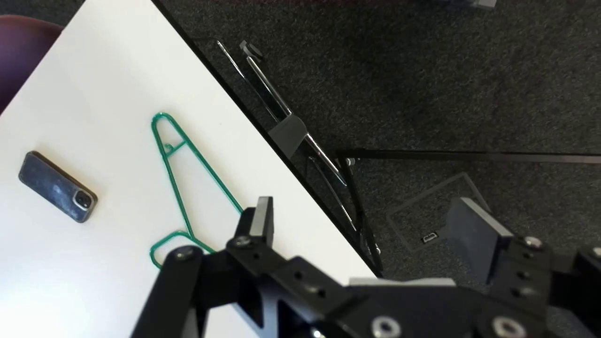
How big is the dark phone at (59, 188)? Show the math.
Real span ≈ 15.3 cm
Endpoints: (23, 162), (91, 211)
Span in pixels = √((91 − 23)² + (211 − 162)²) = 84 px
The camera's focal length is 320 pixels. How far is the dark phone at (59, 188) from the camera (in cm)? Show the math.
Distance from the camera = focal length × real span ÷ span in pixels = 320 × 15.3 ÷ 84 = 58.3 cm
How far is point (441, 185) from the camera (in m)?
1.232
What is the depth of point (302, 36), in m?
1.152
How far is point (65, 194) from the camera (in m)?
0.608
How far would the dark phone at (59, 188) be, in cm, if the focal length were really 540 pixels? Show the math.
Distance from the camera = focal length × real span ÷ span in pixels = 540 × 15.3 ÷ 84 = 98.4 cm
